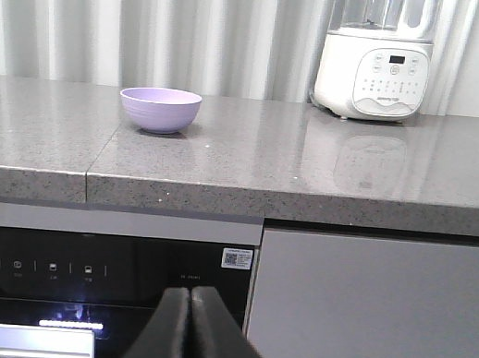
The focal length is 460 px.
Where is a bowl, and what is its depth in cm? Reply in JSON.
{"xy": [160, 108], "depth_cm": 70.4}
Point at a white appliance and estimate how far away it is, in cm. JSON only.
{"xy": [376, 65], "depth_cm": 91.1}
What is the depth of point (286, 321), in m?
0.652
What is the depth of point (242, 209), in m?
0.573
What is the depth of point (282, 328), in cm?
65.7
